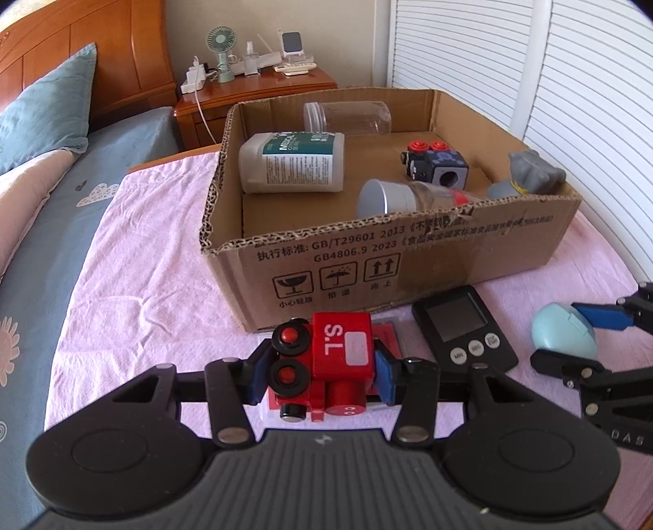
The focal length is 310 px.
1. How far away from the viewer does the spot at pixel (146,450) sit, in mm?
48
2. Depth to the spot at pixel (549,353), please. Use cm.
14.5
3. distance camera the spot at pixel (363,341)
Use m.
0.133
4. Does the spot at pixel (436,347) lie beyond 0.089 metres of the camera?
Yes.
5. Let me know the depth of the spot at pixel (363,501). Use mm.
41
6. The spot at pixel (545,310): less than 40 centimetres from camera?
Yes.
